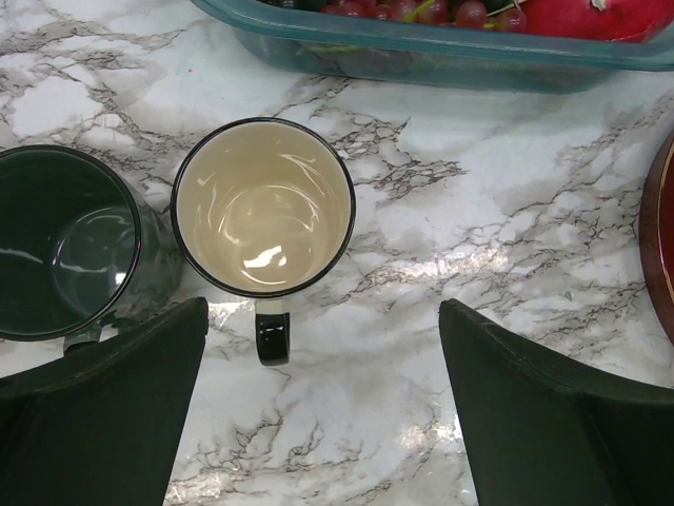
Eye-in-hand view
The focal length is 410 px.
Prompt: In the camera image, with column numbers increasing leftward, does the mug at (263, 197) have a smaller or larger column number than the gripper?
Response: larger

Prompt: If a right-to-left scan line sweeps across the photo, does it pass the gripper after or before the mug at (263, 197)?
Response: before

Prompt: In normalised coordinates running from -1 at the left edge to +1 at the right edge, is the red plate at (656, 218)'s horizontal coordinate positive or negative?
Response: positive

